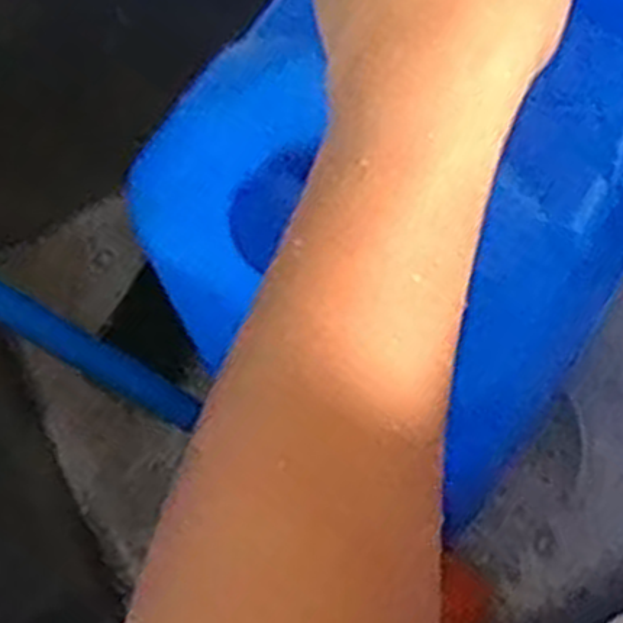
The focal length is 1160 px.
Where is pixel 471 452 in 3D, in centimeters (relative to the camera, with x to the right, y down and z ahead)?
(11.3, 9.9, 82.2)

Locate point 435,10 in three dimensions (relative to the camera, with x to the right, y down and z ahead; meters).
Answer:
(0.035, -0.085, 0.319)

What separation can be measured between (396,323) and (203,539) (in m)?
0.070

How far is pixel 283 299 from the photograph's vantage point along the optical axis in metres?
0.299

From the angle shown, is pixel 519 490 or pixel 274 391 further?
pixel 519 490

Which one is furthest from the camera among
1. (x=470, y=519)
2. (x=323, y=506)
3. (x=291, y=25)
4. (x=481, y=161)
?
(x=470, y=519)

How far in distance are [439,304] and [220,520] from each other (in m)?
0.077

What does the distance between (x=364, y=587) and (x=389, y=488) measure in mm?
24

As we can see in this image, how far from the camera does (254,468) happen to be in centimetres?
28.6

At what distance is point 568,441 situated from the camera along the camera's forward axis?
0.828m

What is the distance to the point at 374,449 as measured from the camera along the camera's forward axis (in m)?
0.289

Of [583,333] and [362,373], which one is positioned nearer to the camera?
[362,373]

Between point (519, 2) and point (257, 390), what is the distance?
13.8 centimetres

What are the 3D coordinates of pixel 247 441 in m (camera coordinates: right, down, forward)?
(-0.015, 0.031, 0.288)

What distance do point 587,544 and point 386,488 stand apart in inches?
22.30

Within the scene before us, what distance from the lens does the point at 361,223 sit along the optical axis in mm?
304

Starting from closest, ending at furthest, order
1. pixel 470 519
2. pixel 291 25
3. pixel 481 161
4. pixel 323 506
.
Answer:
pixel 323 506
pixel 481 161
pixel 291 25
pixel 470 519

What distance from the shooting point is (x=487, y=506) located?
0.816 m

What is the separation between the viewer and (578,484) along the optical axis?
0.824 metres

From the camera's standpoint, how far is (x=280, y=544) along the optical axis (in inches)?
10.99

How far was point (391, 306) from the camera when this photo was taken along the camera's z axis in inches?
11.79

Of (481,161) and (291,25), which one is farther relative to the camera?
(291,25)
